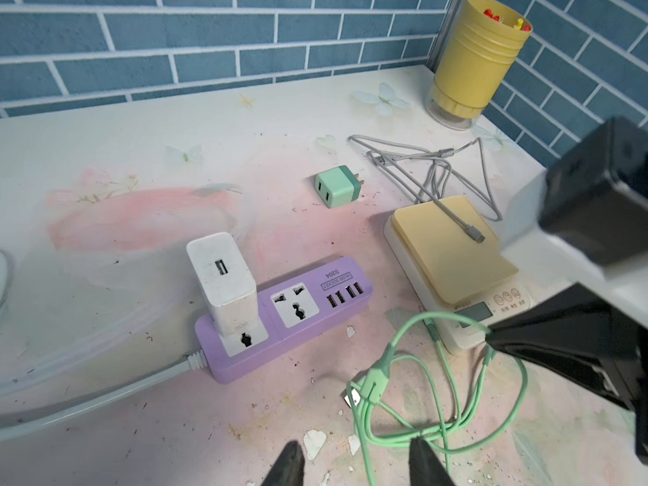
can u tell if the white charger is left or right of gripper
For the white charger, it's left.
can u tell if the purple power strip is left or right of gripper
For the purple power strip, it's left.
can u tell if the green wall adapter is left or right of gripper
For the green wall adapter, it's left.
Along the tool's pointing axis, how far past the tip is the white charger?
12.2 cm.
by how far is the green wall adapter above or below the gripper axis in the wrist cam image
Looks like 1.7 cm up.
